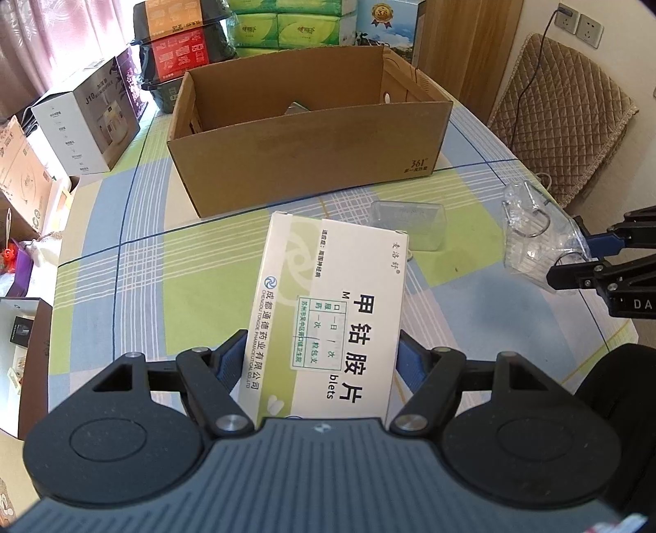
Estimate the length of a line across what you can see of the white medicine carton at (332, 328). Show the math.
Real span: about 6.9 cm
Edge pixels: (251, 316), (397, 339)
Span in the image = sqrt((397 - 251)^2 + (339 - 316)^2) = 148 px
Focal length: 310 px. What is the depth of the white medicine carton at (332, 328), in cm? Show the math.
Depth = focal length * real span / span in the image = 310 * 6.9 / 148 = 14.5 cm
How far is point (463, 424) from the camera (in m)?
0.06
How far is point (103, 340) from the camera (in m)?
0.28
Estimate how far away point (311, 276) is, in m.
0.14
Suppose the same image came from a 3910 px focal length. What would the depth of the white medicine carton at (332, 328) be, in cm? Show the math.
Depth = focal length * real span / span in the image = 3910 * 6.9 / 148 = 182.3 cm
